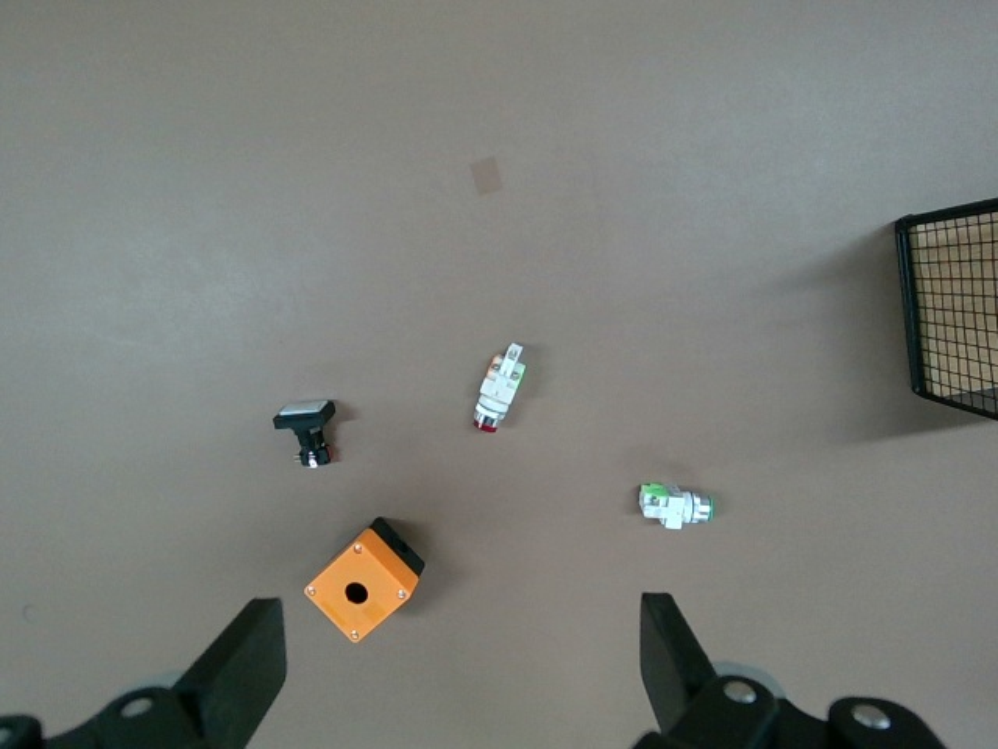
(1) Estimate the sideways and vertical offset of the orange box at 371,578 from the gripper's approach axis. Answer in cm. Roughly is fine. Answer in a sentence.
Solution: Move the gripper 11 centimetres to the left and 15 centimetres down.
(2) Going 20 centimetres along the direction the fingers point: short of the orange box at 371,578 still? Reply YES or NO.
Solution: YES
